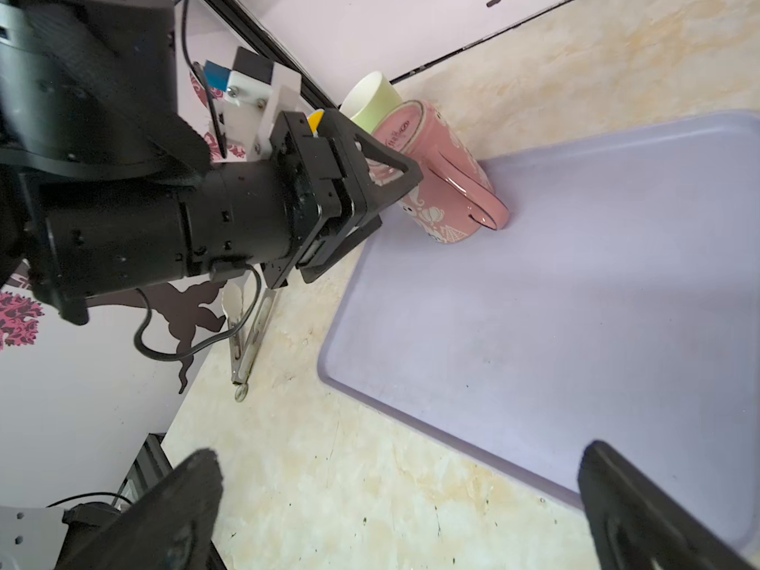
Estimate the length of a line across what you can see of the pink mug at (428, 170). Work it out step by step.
Actual size ≈ 14.0 cm
Edges: (386, 115), (475, 230)
Apparent size = √((475 - 386)² + (230 - 115)²) = 145 px
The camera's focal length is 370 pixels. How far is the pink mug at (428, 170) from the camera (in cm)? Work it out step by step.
Depth = focal length · actual size / apparent size = 370 · 14.0 / 145 = 35.7 cm
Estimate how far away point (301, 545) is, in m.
0.35
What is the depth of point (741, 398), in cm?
20.2
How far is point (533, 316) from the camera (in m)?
0.30
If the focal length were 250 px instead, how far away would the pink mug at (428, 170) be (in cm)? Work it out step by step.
Depth = focal length · actual size / apparent size = 250 · 14.0 / 145 = 24.1 cm
